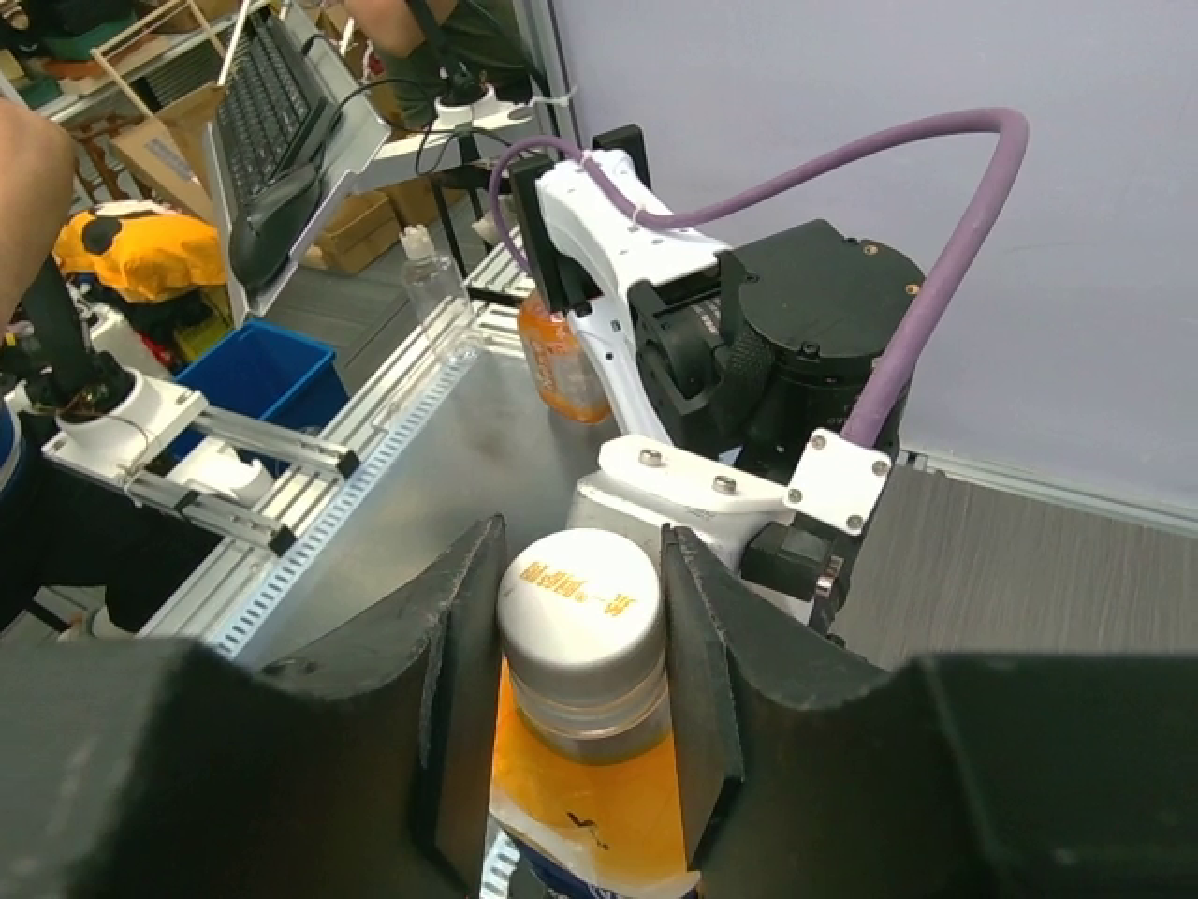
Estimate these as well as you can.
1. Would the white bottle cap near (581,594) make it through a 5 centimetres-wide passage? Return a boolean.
True
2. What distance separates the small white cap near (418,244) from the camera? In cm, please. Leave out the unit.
83.5
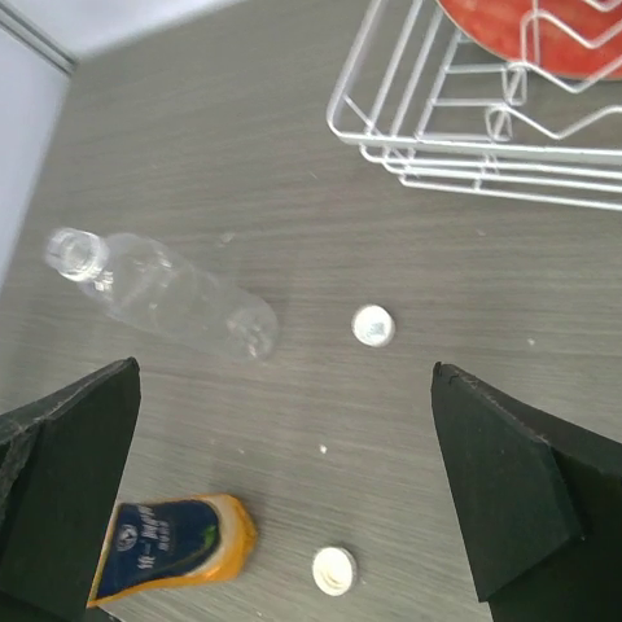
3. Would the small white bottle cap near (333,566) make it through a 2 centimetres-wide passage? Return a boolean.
False
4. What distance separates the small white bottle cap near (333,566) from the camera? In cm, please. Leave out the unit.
36.4
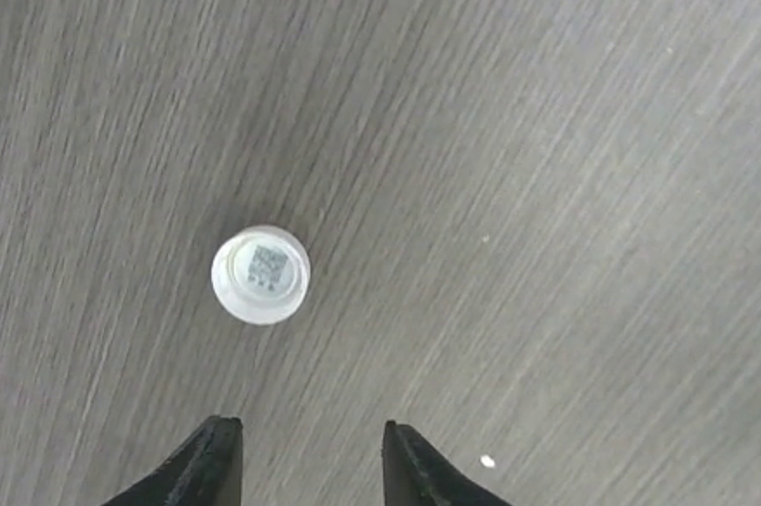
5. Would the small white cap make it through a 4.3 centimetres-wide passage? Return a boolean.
True
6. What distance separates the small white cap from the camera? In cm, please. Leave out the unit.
21.8
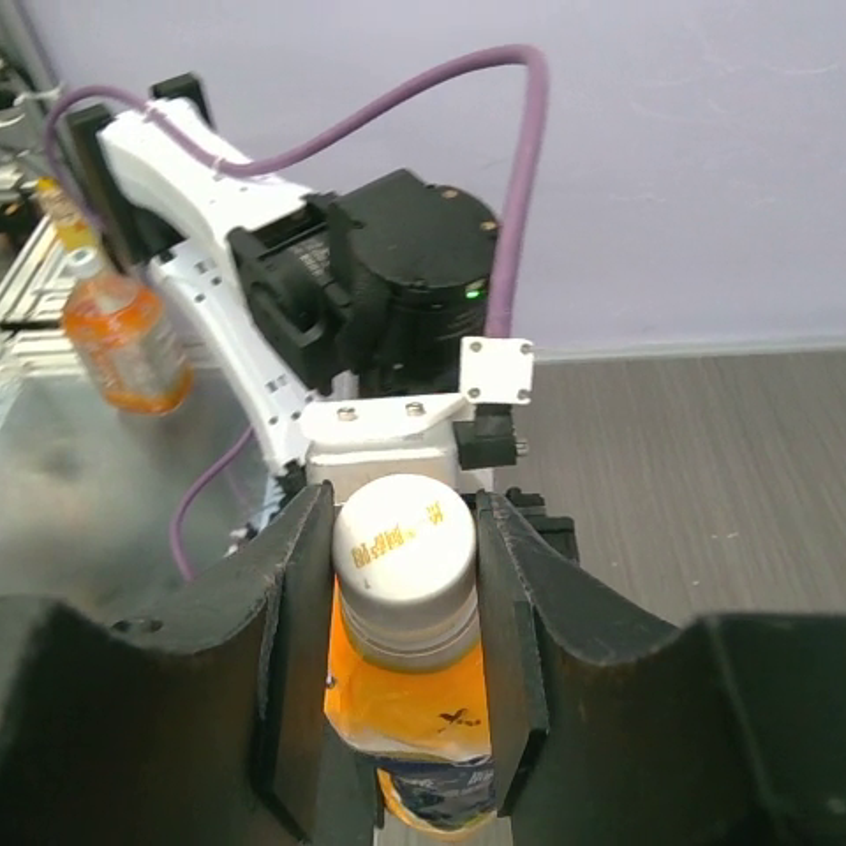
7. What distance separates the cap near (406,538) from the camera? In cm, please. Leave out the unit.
13.3
